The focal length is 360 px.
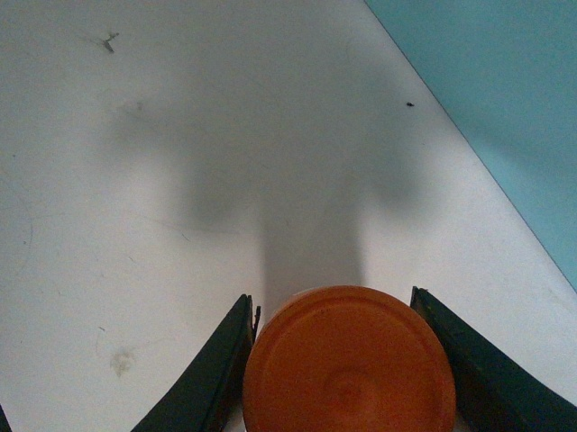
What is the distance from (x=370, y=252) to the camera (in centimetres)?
15.8

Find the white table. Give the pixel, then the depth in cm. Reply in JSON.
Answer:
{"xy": [135, 180], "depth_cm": 15.9}

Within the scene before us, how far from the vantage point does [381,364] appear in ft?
0.240

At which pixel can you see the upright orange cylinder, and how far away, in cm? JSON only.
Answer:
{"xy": [346, 365], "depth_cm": 7.3}

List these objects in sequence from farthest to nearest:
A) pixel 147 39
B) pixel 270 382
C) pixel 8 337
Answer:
pixel 147 39, pixel 8 337, pixel 270 382

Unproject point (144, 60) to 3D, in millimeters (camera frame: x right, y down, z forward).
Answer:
(-69, -77, 171)

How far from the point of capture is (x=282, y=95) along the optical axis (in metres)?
0.169

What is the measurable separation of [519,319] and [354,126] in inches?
4.55

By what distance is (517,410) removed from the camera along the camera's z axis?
6.0 centimetres

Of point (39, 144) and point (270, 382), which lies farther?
point (39, 144)

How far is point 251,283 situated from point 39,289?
0.090 m

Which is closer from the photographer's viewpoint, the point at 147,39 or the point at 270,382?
the point at 270,382

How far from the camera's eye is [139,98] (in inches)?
6.58

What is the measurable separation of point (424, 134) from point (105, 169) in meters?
0.148

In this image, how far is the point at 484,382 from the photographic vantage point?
0.066m

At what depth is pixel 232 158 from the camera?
16.2 cm

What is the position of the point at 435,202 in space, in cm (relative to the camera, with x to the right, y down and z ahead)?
(6.8, -0.8, 16.6)

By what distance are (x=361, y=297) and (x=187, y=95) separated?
134 millimetres

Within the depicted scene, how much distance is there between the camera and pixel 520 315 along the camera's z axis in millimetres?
161
